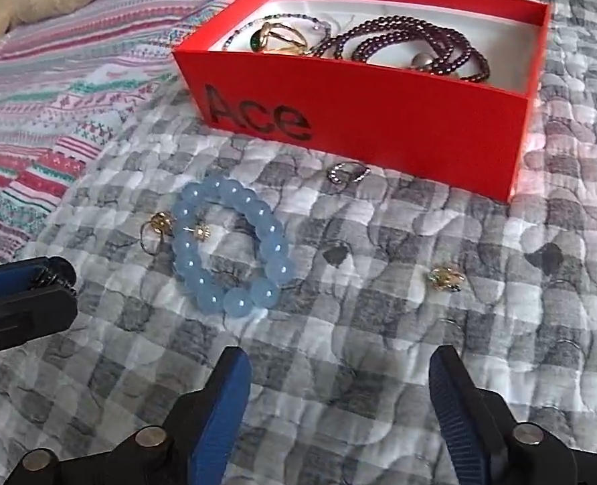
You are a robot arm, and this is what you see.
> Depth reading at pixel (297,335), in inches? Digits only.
5.9
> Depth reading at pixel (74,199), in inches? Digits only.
9.5
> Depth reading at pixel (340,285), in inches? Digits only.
6.2
